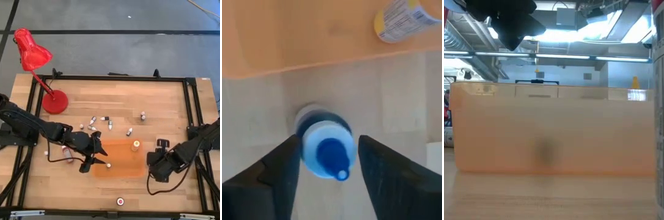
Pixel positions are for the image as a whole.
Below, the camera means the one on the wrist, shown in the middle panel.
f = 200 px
the spot at pixel (373, 131) or the blue-capped bottle at (322, 146) in front: The blue-capped bottle at (322, 146).
the spot at pixel (280, 41) distance to camera: 0.176 meters.
distance from camera to the spot at pixel (288, 130): 0.186 meters.
the spot at pixel (318, 183) z distance from camera: 0.198 meters.
closer to viewer the spot at pixel (233, 100) vs the spot at pixel (430, 76): The spot at pixel (233, 100).
the spot at pixel (380, 132) depth: 0.203 meters.
